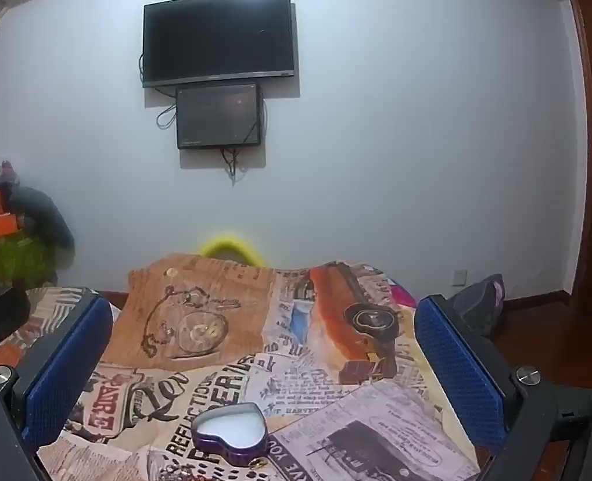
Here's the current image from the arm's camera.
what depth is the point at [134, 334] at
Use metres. 0.799 m
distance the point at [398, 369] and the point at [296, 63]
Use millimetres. 1337 mm
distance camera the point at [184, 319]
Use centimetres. 83.8 cm
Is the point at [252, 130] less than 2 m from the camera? yes
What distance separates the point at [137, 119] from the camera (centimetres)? 156.4 cm
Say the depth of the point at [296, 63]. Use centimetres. 148.8 cm
